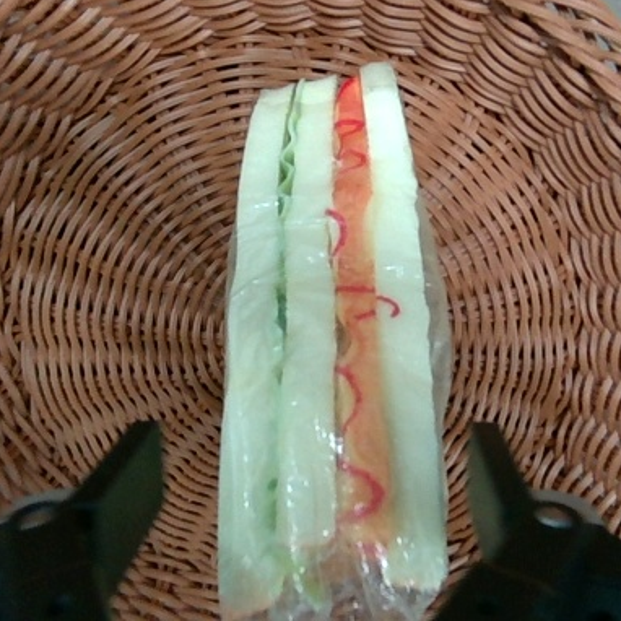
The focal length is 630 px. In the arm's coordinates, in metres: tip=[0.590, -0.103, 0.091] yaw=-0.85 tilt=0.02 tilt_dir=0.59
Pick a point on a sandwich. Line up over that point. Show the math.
Sandwich: pixel (335, 329)
Spot straight below the gripper: (320, 441)
Offset right in the image ≈ 0.005 m
Offset up in the image ≈ 0.032 m
Image right, in the arm's axes = (cos(yaw), sin(yaw)) = (cos(-0.85), sin(-0.85)) = (0.660, -0.751)
Image up, in the arm's axes = (-sin(yaw), cos(yaw)) = (0.751, 0.660)
Move = offset right * image right + offset up * image up = 0.005 * (0.660, -0.751) + 0.032 * (0.751, 0.660) = (0.027, 0.017) m
Goal = tip + move = (0.590, -0.103) + (0.027, 0.017) = (0.617, -0.086) m
Distance to move = sqrt(0.027^2 + 0.017^2) = 0.032 m
Lined up before moving (within 0.02 m)? 0.032 >= 0.02, so no
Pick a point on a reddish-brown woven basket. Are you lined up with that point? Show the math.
Reddish-brown woven basket: pixel (21, 231)
Spot straight below the gripper: (320, 441)
Offset right in the image ≈ -0.115 m
Offset up in the image ≈ 0.045 m
Image right, in the arm's axes = (cos(yaw), sin(yaw)) = (cos(-0.85), sin(-0.85)) = (0.660, -0.751)
Image up, in the arm's axes = (-sin(yaw), cos(yaw)) = (0.751, 0.660)
Move = offset right * image right + offset up * image up = -0.115 * (0.660, -0.751) + 0.045 * (0.751, 0.660) = (-0.042, 0.116) m
Goal = tip + move = (0.590, -0.103) + (-0.042, 0.116) = (0.548, 0.013) m
Distance to move = sqrt((-0.042)^2 + 0.116^2) = 0.123 m
Lined up (within 0.02 m)? 0.123 >= 0.02, so no
